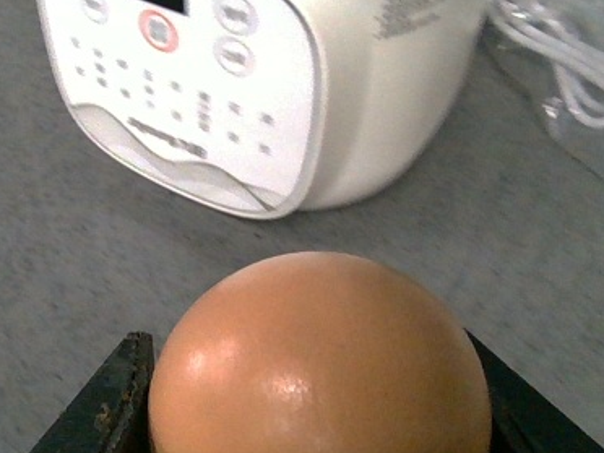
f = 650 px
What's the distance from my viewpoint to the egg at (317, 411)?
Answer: 7.1 centimeters
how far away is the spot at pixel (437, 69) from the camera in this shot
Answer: 29.2 centimeters
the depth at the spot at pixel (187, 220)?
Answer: 34.4 centimeters
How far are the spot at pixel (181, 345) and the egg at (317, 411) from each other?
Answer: 1.9 centimeters
